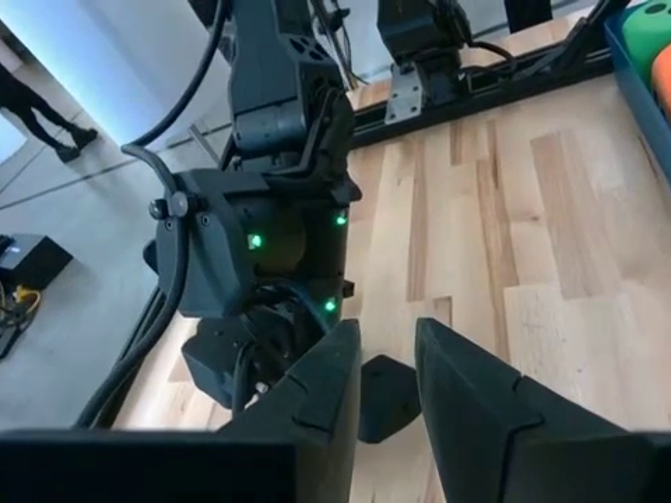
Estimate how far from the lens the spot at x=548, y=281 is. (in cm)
~36.2 cm.
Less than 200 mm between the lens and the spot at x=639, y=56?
No.
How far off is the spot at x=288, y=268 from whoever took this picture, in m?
~0.259 m.
